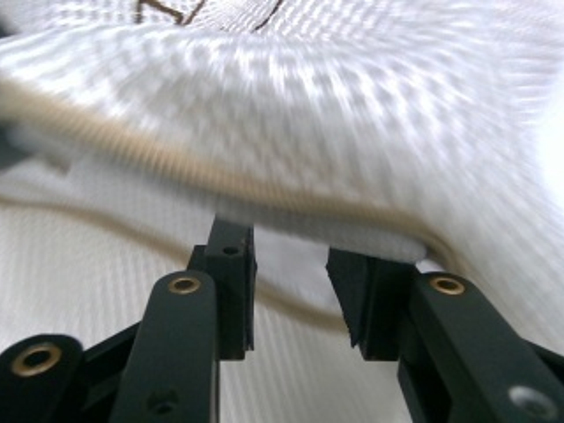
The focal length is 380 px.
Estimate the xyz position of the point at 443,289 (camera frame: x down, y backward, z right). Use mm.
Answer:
(14, -72, 29)

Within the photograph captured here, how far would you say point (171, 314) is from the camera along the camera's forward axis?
63 millimetres

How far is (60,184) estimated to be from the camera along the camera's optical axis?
0.16 metres

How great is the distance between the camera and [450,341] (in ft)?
0.21

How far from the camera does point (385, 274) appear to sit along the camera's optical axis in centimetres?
7.7

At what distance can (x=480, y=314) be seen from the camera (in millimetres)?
67

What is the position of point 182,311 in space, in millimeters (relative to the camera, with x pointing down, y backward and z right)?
(17, -64, -17)

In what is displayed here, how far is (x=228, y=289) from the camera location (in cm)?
7.6

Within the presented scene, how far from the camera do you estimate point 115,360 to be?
0.06 meters

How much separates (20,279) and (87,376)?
120mm

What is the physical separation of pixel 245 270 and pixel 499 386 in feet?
0.15

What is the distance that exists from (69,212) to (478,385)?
160 millimetres

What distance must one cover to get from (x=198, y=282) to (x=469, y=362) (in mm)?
46

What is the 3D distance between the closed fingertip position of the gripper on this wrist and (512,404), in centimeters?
7.1

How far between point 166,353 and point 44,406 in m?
0.02

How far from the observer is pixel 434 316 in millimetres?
67

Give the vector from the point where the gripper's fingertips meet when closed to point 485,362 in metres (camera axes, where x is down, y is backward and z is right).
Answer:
(0.016, 0.054, 0.028)

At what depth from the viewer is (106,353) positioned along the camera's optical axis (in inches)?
2.32

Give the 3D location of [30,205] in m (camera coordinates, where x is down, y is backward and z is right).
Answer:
(-0.003, -0.159, -0.109)
